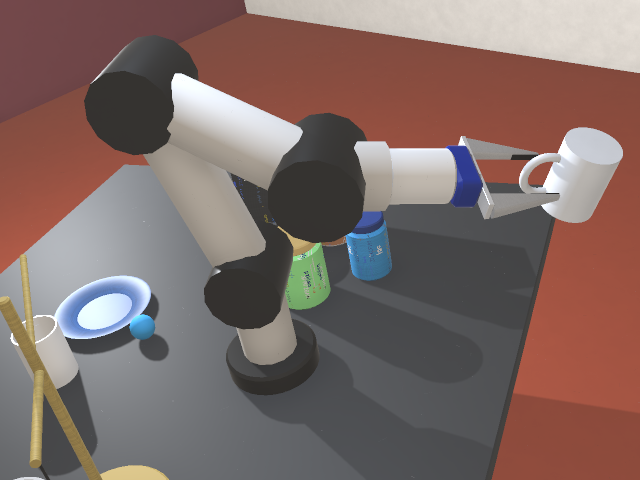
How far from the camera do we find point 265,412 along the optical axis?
3.331 feet

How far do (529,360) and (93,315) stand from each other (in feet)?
3.698

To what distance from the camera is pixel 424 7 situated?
3.793m

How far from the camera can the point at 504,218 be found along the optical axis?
4.269 ft

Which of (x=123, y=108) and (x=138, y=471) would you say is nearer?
(x=123, y=108)

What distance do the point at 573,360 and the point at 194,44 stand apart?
332.9 centimetres

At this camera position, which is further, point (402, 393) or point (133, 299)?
point (133, 299)

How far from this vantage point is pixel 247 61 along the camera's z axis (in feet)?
13.421

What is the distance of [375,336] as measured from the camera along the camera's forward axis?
110.5cm

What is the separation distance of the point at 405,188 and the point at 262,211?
60.1cm

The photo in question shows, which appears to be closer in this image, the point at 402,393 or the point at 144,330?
the point at 402,393

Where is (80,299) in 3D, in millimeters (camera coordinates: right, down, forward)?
(-418, 104, 1296)

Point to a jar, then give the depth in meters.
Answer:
[369,247], 1.174 meters

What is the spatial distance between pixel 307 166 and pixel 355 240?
435 millimetres

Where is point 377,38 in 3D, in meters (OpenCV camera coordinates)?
(0.313, -1.096, 4.045)

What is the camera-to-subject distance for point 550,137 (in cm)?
282.3

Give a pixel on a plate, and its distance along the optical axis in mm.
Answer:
[102,307], 1277 mm

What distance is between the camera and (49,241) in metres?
1.504

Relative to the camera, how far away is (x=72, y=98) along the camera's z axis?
407.3 cm
